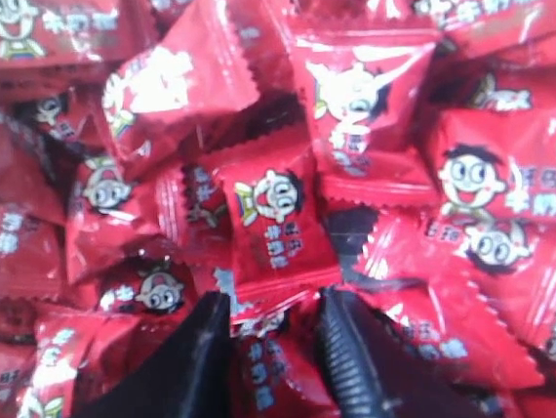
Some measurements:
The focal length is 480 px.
**Question:** Tell me how far into the scene point [530, 279] sits, measured from the camera.
**Answer:** 9.7 centimeters

**Question:** I want the one farther from the camera, point [198, 181] or point [251, 87].
**Answer:** point [198, 181]

**Question:** Tell me how far it is between point [251, 87] and point [198, 181].
**Answer:** 3.0 centimeters

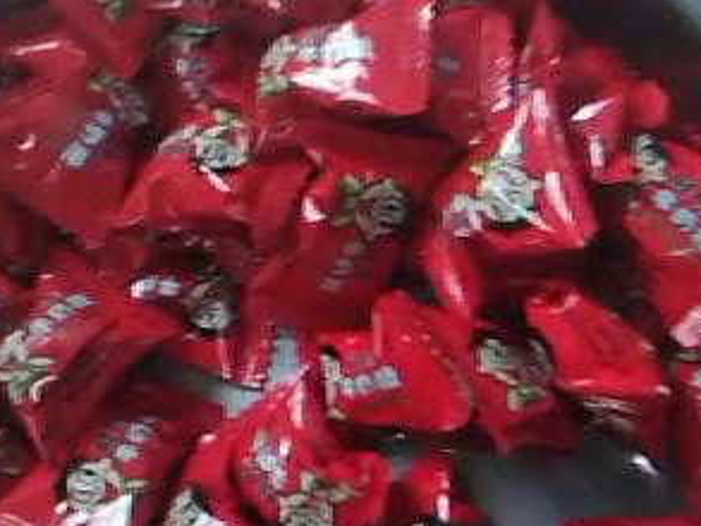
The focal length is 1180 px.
**Question:** Tell me how far into the scene point [333, 32] sits, measured from the camera.
**Answer:** 22.1 centimeters

**Question:** Tell me how far it is between point [194, 53] and point [568, 144].
**Answer:** 8.1 centimeters

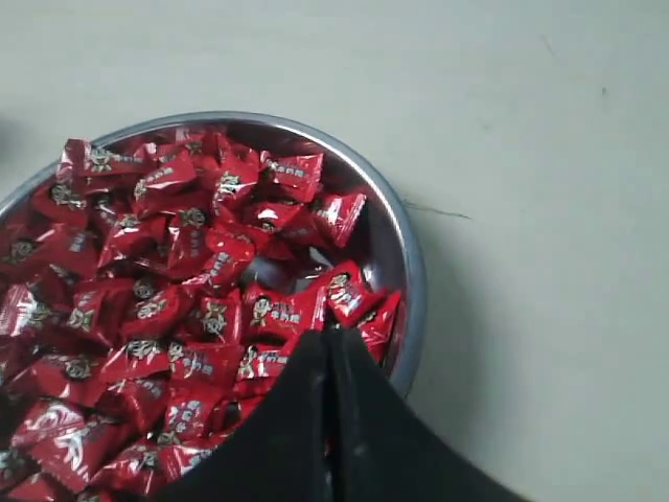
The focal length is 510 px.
**Question:** Tell me how far into the scene point [309, 86] sits, measured from the camera.
**Answer:** 36.7 centimeters

**Question:** Tell me how far it is between point [309, 86] and point [467, 481].
**Answer:** 33.3 centimeters

